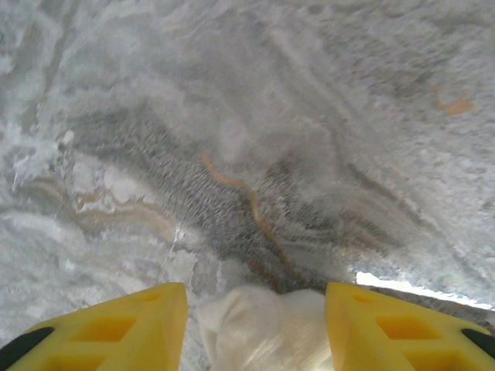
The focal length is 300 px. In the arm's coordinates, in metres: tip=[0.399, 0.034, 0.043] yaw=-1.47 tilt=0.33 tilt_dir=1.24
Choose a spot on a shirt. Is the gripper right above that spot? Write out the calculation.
Shirt: at (263, 333)
Spot straight below the gripper: (274, 258)
Error right in the image ≈ 0.000 m
Error up in the image ≈ -0.017 m
Image right, in the arm's axes = (cos(yaw), sin(yaw)) = (cos(-1.47), sin(-1.47)) = (0.101, -0.995)
Image up, in the arm's axes = (-sin(yaw), cos(yaw)) = (0.995, 0.101)
Move = error right · image right + error up · image up = 0.000 · (0.101, -0.995) + (-0.017) · (0.995, 0.101) = (-0.017, -0.002) m
New position = tip + move = (0.399, 0.034) + (-0.017, -0.002) = (0.382, 0.032) m
Distance to move = √((-0.017)² + (-0.002)²) = 0.017 m
Lined up (within 0.02 m)? 0.017 < 0.02, so yes
